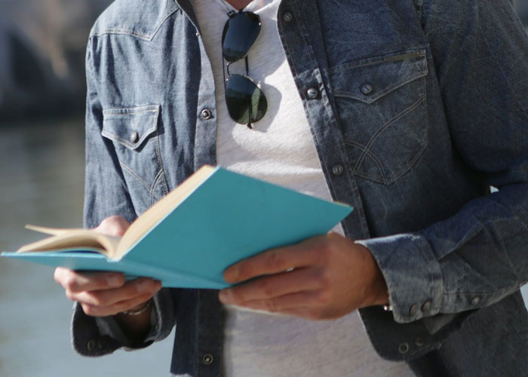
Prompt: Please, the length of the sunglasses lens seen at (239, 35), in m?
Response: Approx. 0.052 m

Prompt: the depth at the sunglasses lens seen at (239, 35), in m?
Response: Approx. 1.345 m

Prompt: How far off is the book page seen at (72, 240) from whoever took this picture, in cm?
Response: Approx. 118.0 cm

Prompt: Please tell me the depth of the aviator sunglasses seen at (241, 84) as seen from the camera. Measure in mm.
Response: Approx. 1343 mm

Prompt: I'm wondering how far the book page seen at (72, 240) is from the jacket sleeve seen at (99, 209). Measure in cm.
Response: Approx. 27.5 cm

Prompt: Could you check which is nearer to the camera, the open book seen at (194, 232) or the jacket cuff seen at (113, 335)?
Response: The open book

